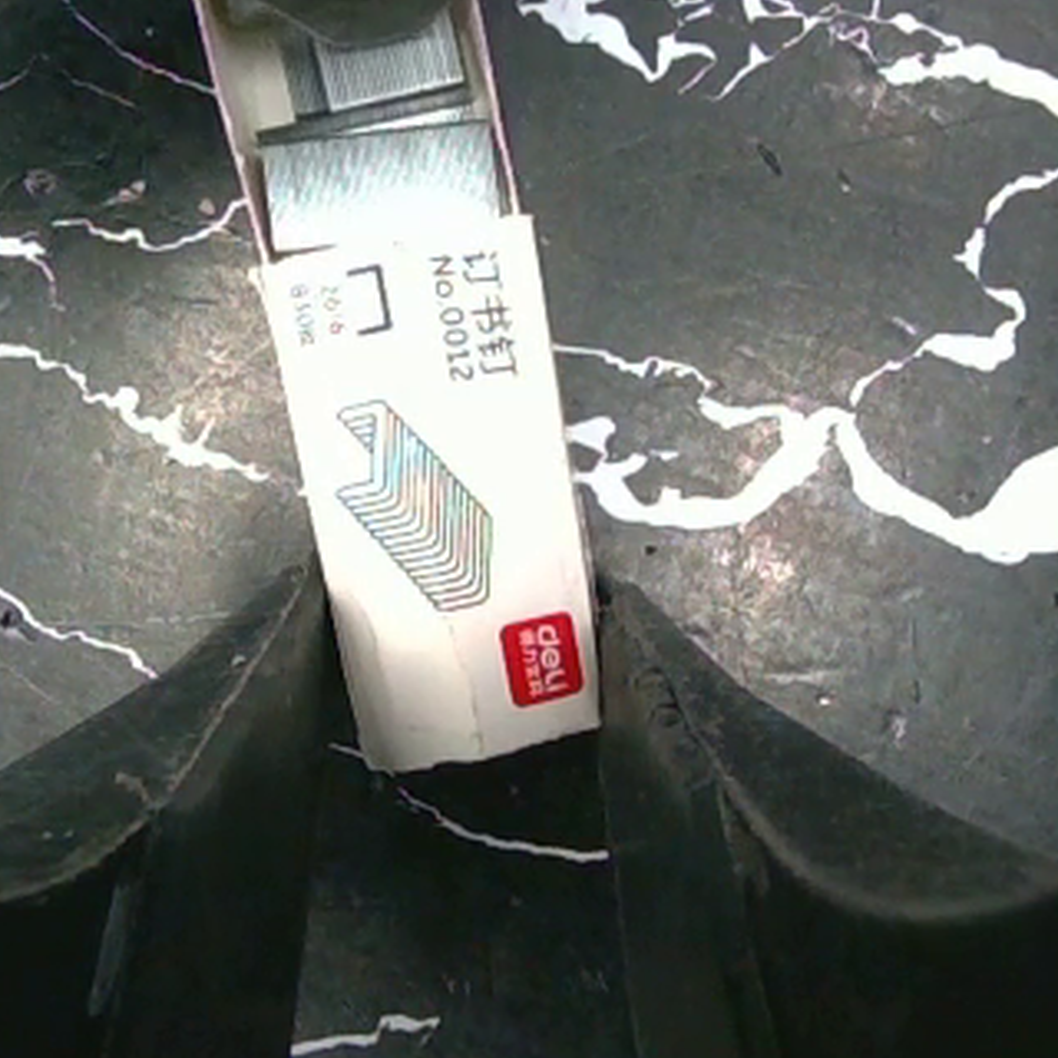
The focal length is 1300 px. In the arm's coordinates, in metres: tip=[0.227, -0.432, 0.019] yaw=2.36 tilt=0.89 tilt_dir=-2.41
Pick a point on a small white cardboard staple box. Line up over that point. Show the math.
Small white cardboard staple box: at (408, 305)
Spot straight below the gripper: (459, 612)
Gap right in the image ≈ -0.006 m
Gap up in the image ≈ 0.033 m
Image right, in the arm's axes = (cos(yaw), sin(yaw)) = (cos(2.36), sin(2.36)) = (-0.710, 0.704)
Image up, in the arm's axes = (-sin(yaw), cos(yaw)) = (-0.704, -0.710)
Move = gap right * image right + gap up * image up = -0.006 * (-0.710, 0.704) + 0.033 * (-0.704, -0.710) = (-0.019, -0.028) m
Goal = tip + move = (0.227, -0.432) + (-0.019, -0.028) = (0.208, -0.460) m
Length of the move = sqrt((-0.019)^2 + (-0.028)^2) = 0.034 m
Lined up to begin with (within 0.02 m)? 0.034 >= 0.02, so no
